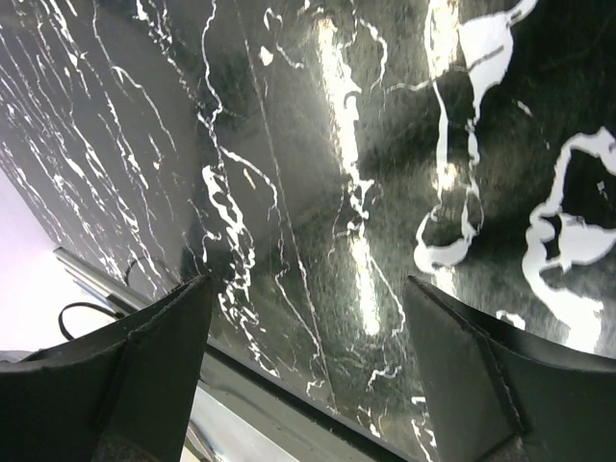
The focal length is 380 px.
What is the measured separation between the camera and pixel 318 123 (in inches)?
5.73

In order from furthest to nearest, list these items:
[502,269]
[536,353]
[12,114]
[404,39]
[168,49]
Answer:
[12,114], [168,49], [502,269], [404,39], [536,353]

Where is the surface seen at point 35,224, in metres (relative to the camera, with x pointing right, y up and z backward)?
(-0.483, 0.018, -0.650)

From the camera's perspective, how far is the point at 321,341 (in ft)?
0.795

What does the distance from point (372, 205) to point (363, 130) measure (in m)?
0.031

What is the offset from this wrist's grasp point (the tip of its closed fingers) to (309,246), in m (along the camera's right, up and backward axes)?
(0.001, 0.013, -0.044)

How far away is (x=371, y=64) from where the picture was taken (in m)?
0.119

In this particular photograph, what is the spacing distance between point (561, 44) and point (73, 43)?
10.08 inches

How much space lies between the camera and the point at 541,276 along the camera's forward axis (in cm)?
12.4

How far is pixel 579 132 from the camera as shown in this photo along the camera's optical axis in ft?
0.312

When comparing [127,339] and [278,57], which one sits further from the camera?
[278,57]

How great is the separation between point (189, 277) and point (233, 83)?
207 mm

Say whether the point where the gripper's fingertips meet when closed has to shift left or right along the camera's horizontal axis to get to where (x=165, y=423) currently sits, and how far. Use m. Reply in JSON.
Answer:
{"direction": "left", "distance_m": 0.037}

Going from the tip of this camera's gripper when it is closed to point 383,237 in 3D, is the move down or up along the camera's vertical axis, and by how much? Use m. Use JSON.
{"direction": "up", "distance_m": 0.018}

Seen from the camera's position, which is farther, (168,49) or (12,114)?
(12,114)

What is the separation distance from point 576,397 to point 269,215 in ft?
0.532

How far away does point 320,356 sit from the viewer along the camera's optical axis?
0.256 metres

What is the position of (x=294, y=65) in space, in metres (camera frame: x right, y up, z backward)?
(-0.007, 0.062, -0.138)

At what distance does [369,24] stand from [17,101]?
1.241ft

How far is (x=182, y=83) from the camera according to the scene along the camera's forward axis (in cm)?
18.3

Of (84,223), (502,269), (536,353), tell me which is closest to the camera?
(536,353)

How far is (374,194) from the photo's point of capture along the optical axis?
0.486ft

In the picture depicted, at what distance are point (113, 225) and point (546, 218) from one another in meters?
0.379

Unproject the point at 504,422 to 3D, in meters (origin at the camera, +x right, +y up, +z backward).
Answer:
(0.037, -0.036, -0.072)

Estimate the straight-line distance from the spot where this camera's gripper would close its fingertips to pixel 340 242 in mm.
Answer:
35

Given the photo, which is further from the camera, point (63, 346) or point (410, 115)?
point (410, 115)

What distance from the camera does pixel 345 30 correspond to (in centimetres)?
11.8
